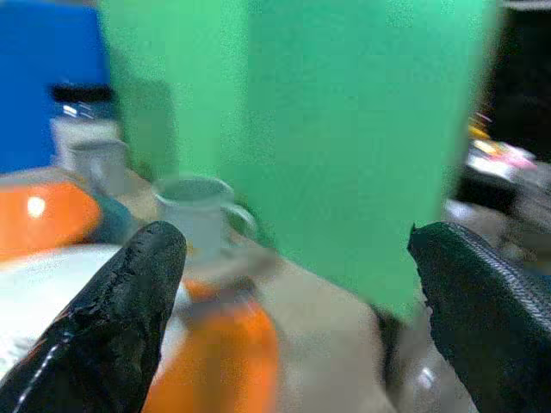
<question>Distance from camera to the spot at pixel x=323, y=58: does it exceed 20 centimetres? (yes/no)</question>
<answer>yes</answer>
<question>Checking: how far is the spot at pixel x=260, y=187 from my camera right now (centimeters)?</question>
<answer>41.7 centimetres</answer>
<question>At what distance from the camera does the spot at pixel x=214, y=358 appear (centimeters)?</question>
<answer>26.2 centimetres</answer>
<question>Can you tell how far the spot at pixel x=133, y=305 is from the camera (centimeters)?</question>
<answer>6.6 centimetres</answer>
